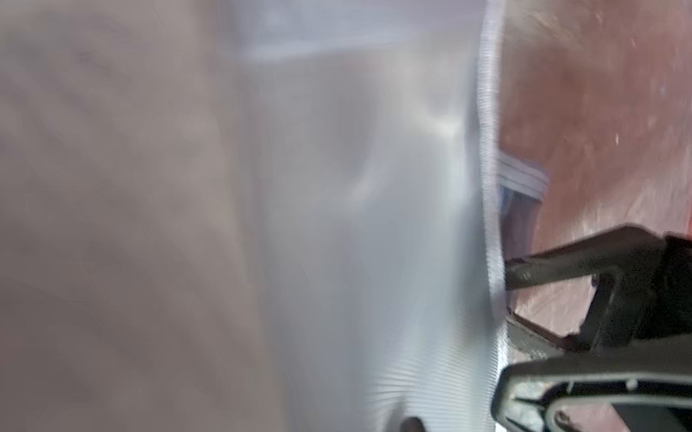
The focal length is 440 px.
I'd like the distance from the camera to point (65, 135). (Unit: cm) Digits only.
7.6
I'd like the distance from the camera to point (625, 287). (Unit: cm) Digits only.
15.9
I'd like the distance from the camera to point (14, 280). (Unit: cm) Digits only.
7.7
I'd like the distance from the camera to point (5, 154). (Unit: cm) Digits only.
7.2
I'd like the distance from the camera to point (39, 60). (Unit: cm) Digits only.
7.1
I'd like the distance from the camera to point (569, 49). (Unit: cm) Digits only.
19.6
